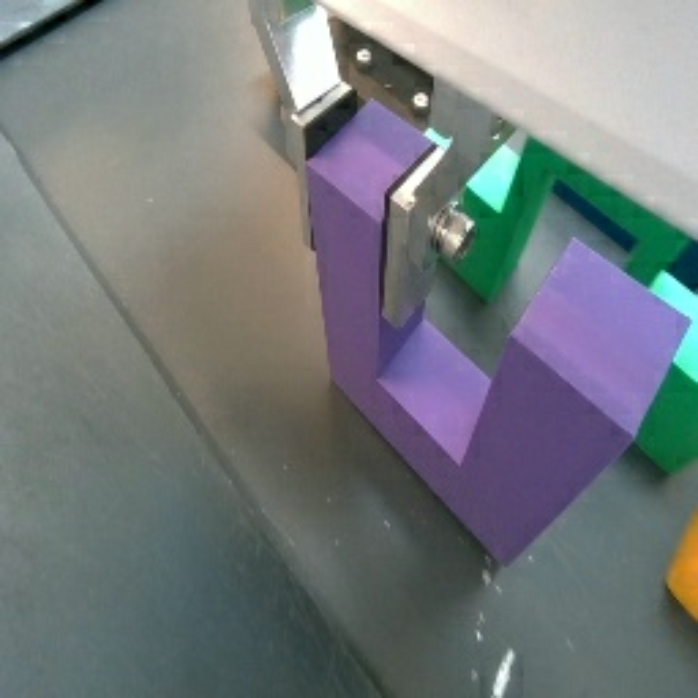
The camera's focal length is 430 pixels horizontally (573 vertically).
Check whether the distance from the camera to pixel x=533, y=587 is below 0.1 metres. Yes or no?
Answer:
No
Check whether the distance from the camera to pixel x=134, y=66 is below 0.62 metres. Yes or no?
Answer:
Yes
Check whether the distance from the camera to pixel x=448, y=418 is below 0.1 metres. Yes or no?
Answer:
No
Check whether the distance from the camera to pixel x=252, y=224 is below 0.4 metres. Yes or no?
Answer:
Yes
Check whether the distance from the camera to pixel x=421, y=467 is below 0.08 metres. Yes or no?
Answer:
No
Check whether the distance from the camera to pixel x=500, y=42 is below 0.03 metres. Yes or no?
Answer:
No
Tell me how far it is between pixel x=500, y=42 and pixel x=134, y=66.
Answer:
~0.316 metres
